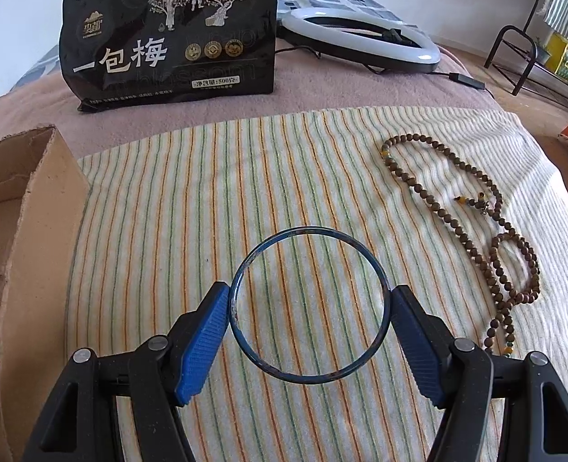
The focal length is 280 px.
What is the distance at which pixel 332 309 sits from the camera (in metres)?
0.147

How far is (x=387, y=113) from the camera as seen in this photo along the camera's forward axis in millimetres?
240

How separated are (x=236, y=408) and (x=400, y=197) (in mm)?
170

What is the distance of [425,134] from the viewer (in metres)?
0.230

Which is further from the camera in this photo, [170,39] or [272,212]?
[170,39]

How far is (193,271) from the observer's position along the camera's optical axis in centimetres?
15.5

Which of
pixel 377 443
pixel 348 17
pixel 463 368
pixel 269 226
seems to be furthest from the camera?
pixel 348 17

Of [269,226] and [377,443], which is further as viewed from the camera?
[269,226]

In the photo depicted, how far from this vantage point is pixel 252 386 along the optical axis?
125mm

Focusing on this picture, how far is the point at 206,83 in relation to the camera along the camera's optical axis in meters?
0.232

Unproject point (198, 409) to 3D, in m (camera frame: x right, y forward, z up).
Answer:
(-0.045, 0.116, -0.090)

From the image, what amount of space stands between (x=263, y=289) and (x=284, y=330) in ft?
0.083

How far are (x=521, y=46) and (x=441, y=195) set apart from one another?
202.6 centimetres

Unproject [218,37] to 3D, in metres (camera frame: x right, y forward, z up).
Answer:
(-0.063, 0.202, 0.171)

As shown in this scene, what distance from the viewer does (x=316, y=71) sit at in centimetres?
28.3

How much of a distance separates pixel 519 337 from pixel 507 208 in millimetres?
114

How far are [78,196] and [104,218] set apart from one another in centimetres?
2.7

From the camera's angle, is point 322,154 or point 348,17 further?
point 348,17

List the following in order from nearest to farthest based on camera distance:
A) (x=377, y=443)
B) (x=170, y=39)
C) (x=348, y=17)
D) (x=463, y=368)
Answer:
(x=463, y=368) < (x=377, y=443) < (x=170, y=39) < (x=348, y=17)

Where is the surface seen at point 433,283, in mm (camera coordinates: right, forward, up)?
(92, 155, -34)

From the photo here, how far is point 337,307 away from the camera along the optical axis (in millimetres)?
147

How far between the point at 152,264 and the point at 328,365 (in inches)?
4.54

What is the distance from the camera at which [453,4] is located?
103.7 centimetres
